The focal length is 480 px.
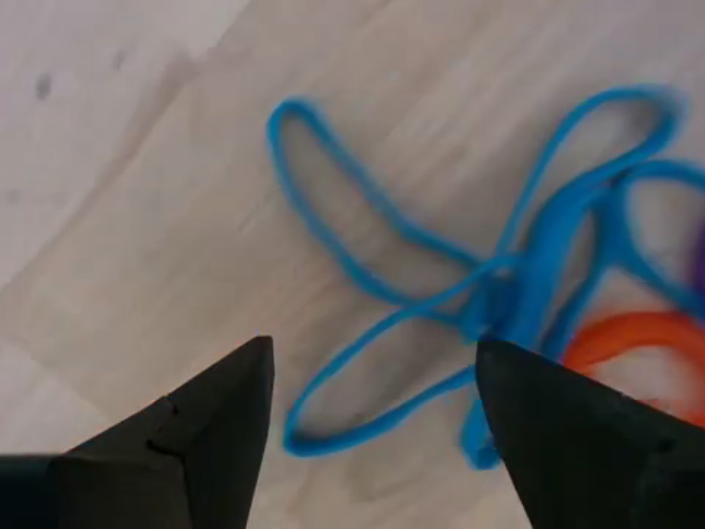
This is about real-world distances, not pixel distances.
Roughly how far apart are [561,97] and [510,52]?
0.061 ft

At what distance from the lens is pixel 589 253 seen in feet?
0.443

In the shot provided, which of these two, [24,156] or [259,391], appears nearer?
[259,391]

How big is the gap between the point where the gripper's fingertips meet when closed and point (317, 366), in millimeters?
35

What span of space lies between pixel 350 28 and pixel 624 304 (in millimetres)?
108

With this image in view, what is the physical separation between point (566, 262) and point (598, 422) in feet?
0.245

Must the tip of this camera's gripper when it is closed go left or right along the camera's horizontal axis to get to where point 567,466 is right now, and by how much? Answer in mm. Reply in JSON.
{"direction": "right", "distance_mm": 28}

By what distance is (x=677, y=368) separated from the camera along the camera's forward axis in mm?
141

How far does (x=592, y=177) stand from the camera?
5.10 inches

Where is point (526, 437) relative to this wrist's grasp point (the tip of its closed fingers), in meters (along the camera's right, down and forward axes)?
(0.025, 0.011, -0.024)

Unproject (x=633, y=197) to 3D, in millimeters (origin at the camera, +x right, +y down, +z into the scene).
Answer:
(78, -18, 134)

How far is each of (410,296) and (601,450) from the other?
0.074 m

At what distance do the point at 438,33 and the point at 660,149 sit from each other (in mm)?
67

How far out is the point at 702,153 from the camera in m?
0.134

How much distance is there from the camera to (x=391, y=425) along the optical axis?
142 millimetres

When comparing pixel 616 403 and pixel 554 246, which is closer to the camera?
pixel 616 403

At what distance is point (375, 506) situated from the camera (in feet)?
0.490

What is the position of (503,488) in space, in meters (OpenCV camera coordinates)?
(0.047, 0.071, 0.150)

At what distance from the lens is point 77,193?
0.415 ft

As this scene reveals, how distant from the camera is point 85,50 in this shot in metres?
0.120

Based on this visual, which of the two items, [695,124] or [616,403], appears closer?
[616,403]

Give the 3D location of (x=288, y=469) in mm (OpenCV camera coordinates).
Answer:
(-20, 63, 145)

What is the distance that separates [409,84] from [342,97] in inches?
0.70

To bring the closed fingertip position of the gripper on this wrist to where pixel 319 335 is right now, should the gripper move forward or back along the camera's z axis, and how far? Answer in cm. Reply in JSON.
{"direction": "forward", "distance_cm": 2.8}

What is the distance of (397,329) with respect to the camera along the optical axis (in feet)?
0.455
